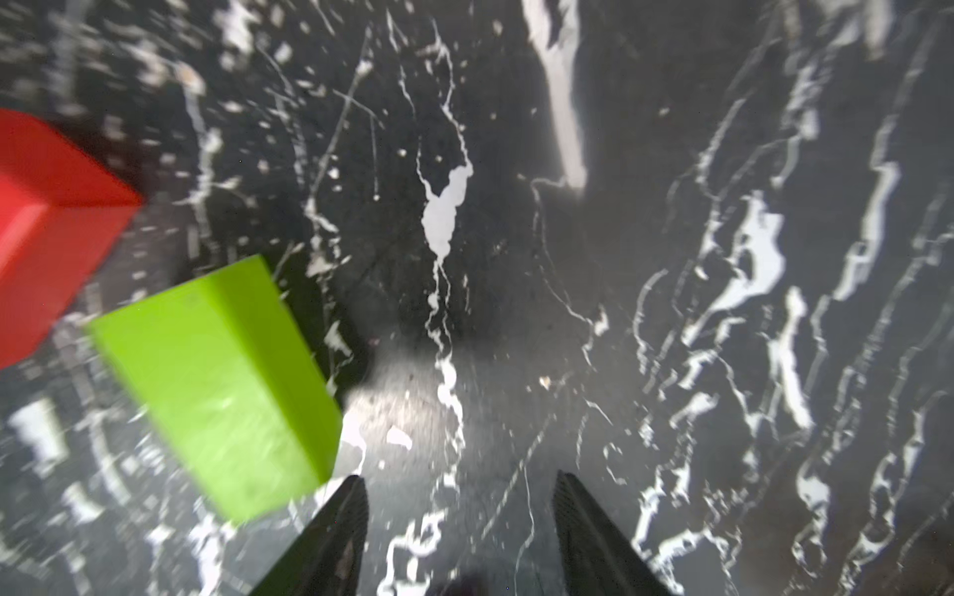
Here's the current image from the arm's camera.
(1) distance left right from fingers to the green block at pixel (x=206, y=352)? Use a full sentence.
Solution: The side offset from the fingertips to the green block at pixel (x=206, y=352) works out to 6.5cm left.
